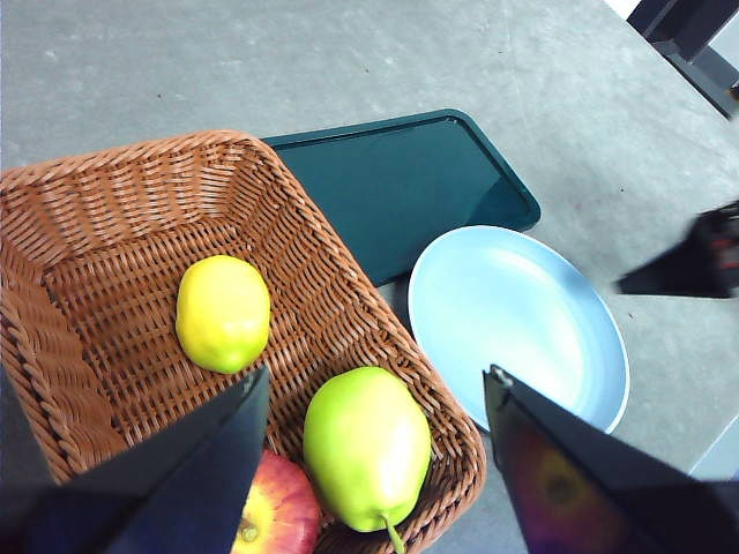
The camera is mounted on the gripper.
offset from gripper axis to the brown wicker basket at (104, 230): 181 millimeters left / 21 millimeters down.
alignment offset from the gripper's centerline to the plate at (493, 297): 102 millimeters right / 107 millimeters down.
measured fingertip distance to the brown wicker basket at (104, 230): 287 millimeters.
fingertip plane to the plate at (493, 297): 314 millimeters.
